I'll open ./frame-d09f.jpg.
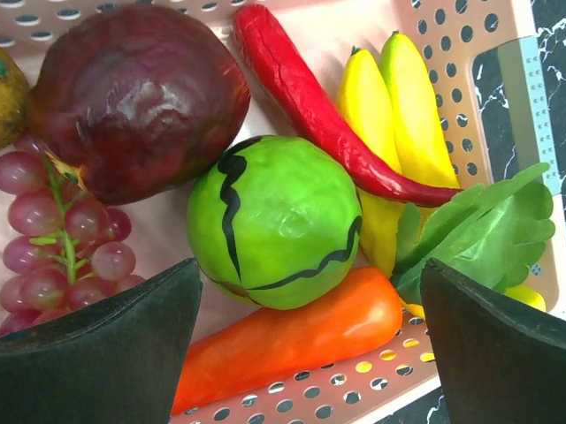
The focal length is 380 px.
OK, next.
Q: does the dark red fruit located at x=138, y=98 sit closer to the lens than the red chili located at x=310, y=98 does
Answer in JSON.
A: {"result": true}
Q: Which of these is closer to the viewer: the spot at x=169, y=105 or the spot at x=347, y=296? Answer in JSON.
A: {"result": "spot at x=169, y=105"}
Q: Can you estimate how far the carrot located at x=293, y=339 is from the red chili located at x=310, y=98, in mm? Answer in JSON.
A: {"result_mm": 118}
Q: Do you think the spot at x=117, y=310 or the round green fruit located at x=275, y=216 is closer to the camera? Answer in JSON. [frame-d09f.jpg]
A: {"result": "spot at x=117, y=310"}
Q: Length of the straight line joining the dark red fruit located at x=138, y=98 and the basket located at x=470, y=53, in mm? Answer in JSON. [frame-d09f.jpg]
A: {"result_mm": 167}
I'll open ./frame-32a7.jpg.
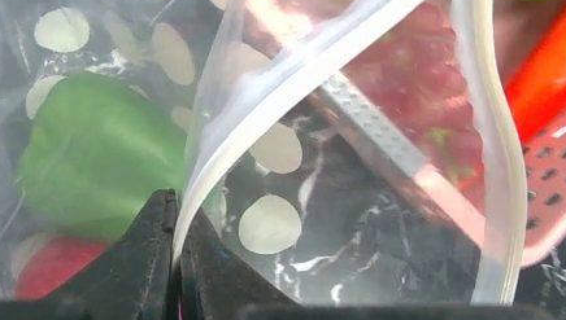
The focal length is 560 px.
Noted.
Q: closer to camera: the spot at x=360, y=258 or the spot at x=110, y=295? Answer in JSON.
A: {"result": "spot at x=110, y=295"}
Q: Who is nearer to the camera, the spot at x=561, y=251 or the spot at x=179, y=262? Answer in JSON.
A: {"result": "spot at x=179, y=262"}
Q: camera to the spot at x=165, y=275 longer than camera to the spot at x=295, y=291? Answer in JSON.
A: {"result": false}
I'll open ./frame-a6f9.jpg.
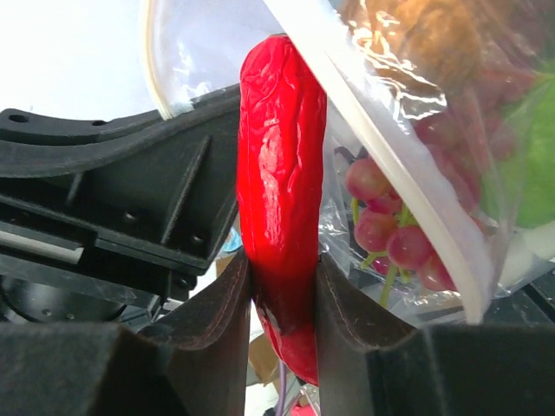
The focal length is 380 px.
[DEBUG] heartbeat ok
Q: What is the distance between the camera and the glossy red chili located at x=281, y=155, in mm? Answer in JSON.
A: {"result_mm": 112}
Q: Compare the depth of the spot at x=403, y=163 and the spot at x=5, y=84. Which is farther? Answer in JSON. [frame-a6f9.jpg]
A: {"result": "spot at x=5, y=84"}
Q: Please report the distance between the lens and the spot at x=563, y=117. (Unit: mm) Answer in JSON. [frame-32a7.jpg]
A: {"result_mm": 321}
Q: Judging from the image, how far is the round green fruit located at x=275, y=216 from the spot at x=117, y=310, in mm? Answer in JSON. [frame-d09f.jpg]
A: {"result_mm": 69}
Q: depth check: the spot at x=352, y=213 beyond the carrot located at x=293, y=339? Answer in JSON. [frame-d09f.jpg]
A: {"result": false}
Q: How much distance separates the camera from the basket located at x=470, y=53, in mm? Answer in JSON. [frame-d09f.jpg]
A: {"result_mm": 196}
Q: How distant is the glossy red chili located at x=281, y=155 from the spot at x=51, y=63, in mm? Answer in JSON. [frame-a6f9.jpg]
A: {"result_mm": 420}
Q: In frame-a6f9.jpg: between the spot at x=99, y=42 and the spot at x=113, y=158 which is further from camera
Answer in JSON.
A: {"result": "spot at x=99, y=42"}
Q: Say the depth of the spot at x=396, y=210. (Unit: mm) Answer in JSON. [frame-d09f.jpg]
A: {"result_mm": 200}
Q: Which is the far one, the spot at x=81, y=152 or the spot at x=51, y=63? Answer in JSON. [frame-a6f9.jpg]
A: {"result": "spot at x=51, y=63"}
